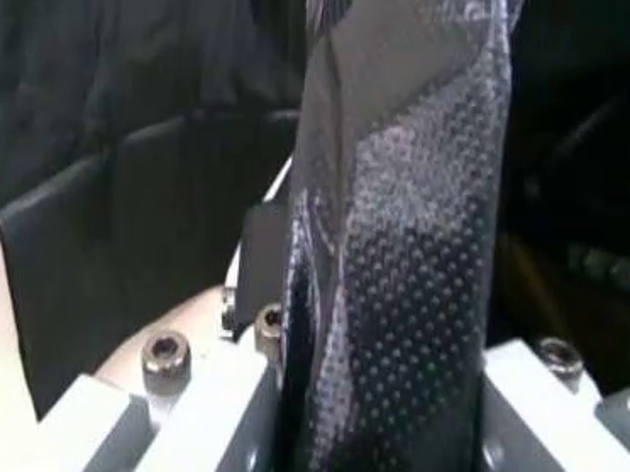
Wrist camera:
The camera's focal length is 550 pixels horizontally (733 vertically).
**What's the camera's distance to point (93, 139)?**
33.6 cm

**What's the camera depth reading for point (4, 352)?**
36.9 cm

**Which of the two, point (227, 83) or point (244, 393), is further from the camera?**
Point (227, 83)

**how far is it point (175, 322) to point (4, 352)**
12.2 cm

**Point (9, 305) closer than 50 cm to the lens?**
Yes

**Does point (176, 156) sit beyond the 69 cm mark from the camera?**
No

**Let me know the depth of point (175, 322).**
42.9 cm

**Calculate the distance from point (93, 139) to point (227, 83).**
10.2 cm

